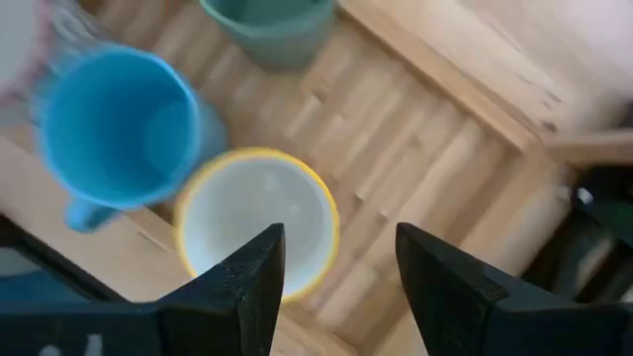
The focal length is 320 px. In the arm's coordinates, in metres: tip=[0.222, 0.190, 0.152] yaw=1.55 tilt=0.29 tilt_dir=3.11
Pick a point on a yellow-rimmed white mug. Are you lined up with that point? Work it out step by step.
Yellow-rimmed white mug: pixel (255, 188)
Where the gripper would land: (333, 205)
Error right in the picture ~ -0.042 m
Error up in the picture ~ 0.009 m
Picture right, in the arm's axes = (cos(yaw), sin(yaw)) = (cos(1.55), sin(1.55)) = (0.021, 1.000)
Picture up, in the arm's axes = (-sin(yaw), cos(yaw)) = (-1.000, 0.021)
Move = error right * picture right + error up * picture up = -0.042 * (0.021, 1.000) + 0.009 * (-1.000, 0.021) = (-0.010, -0.042) m
Goal = tip + move = (0.222, 0.190) + (-0.010, -0.042) = (0.212, 0.148) m
Distance to move = sqrt((-0.010)**2 + (-0.042)**2) = 0.043 m
Lined up (within 0.02 m)? 0.043 >= 0.02, so no
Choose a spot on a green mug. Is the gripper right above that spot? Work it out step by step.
Green mug: pixel (278, 29)
Where the gripper would land: (333, 205)
Error right in the picture ~ -0.030 m
Error up in the picture ~ 0.095 m
Picture right, in the arm's axes = (cos(yaw), sin(yaw)) = (cos(1.55), sin(1.55)) = (0.021, 1.000)
Picture up, in the arm's axes = (-sin(yaw), cos(yaw)) = (-1.000, 0.021)
Move = error right * picture right + error up * picture up = -0.030 * (0.021, 1.000) + 0.095 * (-1.000, 0.021) = (-0.096, -0.028) m
Goal = tip + move = (0.222, 0.190) + (-0.096, -0.028) = (0.126, 0.162) m
Distance to move = sqrt((-0.096)**2 + (-0.028)**2) = 0.100 m
Lined up (within 0.02 m)? 0.100 >= 0.02, so no
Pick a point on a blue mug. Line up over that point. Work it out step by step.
Blue mug: pixel (133, 132)
Where the gripper would land: (333, 205)
Error right in the picture ~ -0.151 m
Error up in the picture ~ 0.046 m
Picture right, in the arm's axes = (cos(yaw), sin(yaw)) = (cos(1.55), sin(1.55)) = (0.021, 1.000)
Picture up, in the arm's axes = (-sin(yaw), cos(yaw)) = (-1.000, 0.021)
Move = error right * picture right + error up * picture up = -0.151 * (0.021, 1.000) + 0.046 * (-1.000, 0.021) = (-0.049, -0.150) m
Goal = tip + move = (0.222, 0.190) + (-0.049, -0.150) = (0.173, 0.040) m
Distance to move = sqrt((-0.049)**2 + (-0.150)**2) = 0.158 m
Lined up before moving (within 0.02 m)? 0.158 >= 0.02, so no
